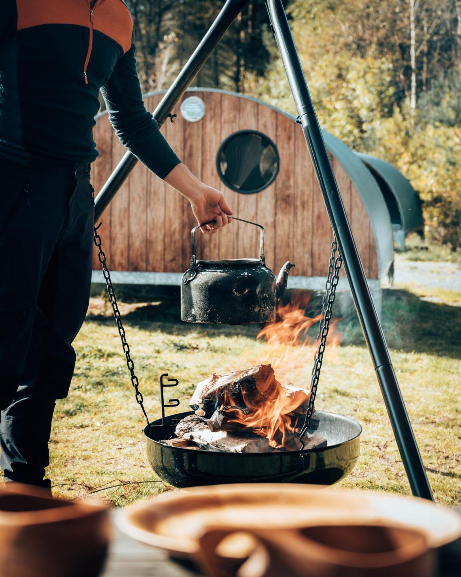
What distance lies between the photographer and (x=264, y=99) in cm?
2730

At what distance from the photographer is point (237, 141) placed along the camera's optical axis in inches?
322

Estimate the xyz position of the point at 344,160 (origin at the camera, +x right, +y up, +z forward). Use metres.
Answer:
(1.51, 1.69, 7.88)

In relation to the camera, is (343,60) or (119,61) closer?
(119,61)

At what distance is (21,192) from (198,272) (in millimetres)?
939

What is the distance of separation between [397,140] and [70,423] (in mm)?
18727

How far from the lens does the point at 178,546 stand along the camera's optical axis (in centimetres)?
55

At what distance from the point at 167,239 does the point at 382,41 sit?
73.4ft

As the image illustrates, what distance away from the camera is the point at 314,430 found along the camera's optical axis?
2.94 meters

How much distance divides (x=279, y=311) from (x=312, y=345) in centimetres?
356

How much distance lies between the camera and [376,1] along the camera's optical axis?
1048 inches

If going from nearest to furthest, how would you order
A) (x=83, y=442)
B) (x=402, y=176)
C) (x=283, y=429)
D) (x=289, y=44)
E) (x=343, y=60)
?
(x=289, y=44), (x=283, y=429), (x=83, y=442), (x=402, y=176), (x=343, y=60)

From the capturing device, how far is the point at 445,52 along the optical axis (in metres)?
26.3

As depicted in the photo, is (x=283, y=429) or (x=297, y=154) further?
(x=297, y=154)

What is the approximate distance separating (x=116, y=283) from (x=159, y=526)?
9921 millimetres

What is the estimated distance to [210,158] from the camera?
27.0ft

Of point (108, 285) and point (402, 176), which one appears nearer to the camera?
point (108, 285)

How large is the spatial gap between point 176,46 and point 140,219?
21321mm

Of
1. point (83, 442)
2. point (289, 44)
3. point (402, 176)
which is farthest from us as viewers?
point (402, 176)

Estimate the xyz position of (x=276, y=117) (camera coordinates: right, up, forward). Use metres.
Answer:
(0.62, 2.29, 7.98)

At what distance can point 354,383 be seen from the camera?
18.5ft

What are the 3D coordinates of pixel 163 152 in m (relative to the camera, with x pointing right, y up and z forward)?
(-0.26, 0.53, 2.32)

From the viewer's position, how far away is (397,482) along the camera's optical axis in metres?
3.58
